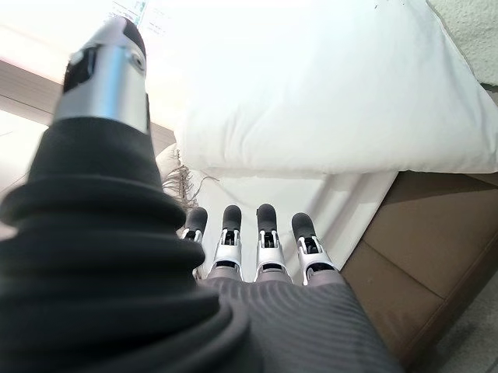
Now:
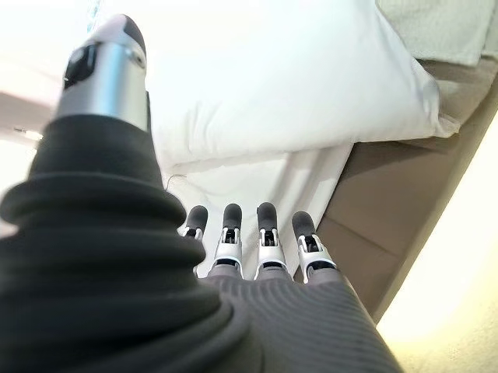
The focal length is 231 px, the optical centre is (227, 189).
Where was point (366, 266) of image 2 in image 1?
[403, 301]
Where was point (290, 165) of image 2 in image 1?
[328, 186]
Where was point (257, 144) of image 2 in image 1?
[294, 161]
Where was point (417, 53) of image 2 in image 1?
[486, 77]
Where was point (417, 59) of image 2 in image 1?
[485, 85]
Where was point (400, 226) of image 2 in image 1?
[446, 264]
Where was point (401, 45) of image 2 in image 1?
[467, 70]
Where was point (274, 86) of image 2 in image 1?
[318, 104]
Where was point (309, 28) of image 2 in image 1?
[363, 45]
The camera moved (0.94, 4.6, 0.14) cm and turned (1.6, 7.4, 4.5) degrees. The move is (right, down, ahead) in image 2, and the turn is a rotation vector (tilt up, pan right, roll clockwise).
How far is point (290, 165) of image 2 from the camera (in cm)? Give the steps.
Same point in image 1: (328, 186)
Lens distortion: small
Without the rotation = (328, 186) rotated by (-1.6, -7.4, -4.5) degrees = (294, 186)
Disparity in y = 186 - 165 = 21 px
Pixels from centre = 186 - 189 = -3 px
Depth = (focal length * move down - pixels from centre * move ahead) / disparity = (231 * 4.6 - (-3) * 0.14) / 21 = (1062.6 - (-0.42)) / 21 = 1063.02 / 21 = 50.6 cm
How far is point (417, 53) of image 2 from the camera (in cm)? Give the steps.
Same point in image 1: (486, 77)
Lens distortion: too large to triangulate
Depth: about 39.3 cm
